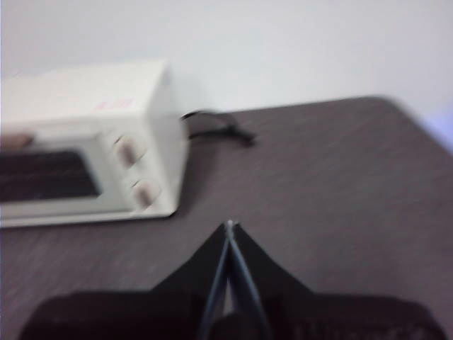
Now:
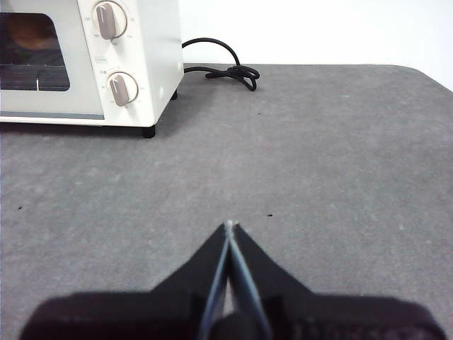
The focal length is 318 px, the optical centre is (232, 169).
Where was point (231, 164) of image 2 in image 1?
hidden
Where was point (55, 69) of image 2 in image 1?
[86, 183]
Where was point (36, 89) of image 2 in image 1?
[71, 197]
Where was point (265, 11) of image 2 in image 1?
[254, 65]
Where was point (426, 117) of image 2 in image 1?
[406, 164]
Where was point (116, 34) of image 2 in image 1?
[136, 157]
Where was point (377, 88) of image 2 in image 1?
[362, 130]
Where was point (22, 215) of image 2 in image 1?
hidden
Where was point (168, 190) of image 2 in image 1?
hidden
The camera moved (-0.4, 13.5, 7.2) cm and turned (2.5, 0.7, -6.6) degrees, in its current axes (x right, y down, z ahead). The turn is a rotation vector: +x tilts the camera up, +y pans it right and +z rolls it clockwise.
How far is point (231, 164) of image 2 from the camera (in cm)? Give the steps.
In image 1: hidden, so can't triangulate
Estimated depth ≈ 39.3 cm
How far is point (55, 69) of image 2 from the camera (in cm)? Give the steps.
In image 1: (86, 183)
Lens distortion: small
Without the rotation = (86, 183) rotated by (-2.5, -0.7, 6.6) degrees = (80, 180)
Shift in y = 180 − 69 = 111 px
Pixels from centre = 180 − 169 = 11 px
Depth = (focal length × move down − pixels from centre × move ahead) / shift = (318 × 13.5 − 11 × 7.2) / 111 = (4293 − 79.2) / 111 = 4213.8 / 111 = 38.0 cm
